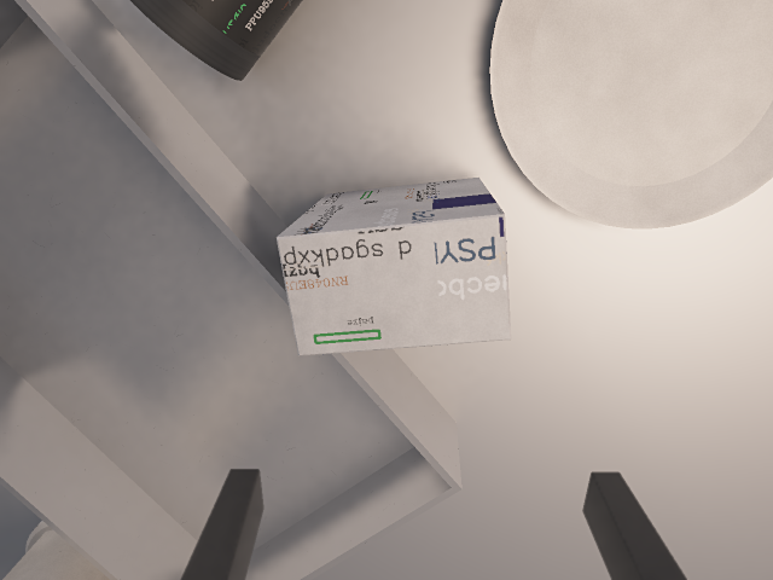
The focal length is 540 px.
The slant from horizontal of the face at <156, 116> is 90 deg.
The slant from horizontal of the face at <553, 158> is 23 deg.
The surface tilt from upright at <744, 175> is 65 deg.
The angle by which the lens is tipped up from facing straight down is 19 deg.
